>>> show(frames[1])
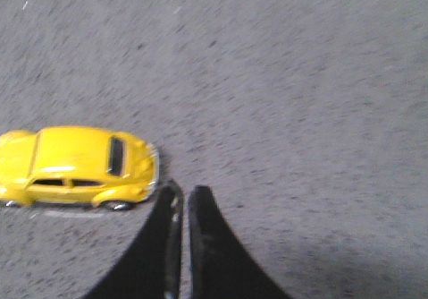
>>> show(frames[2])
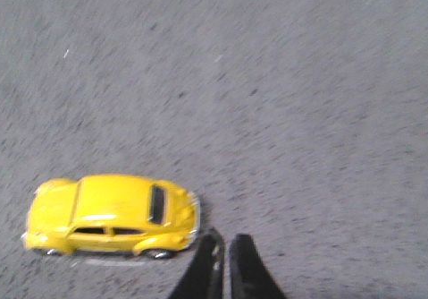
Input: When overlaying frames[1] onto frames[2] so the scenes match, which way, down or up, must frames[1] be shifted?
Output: down
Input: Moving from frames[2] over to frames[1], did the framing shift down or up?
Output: down
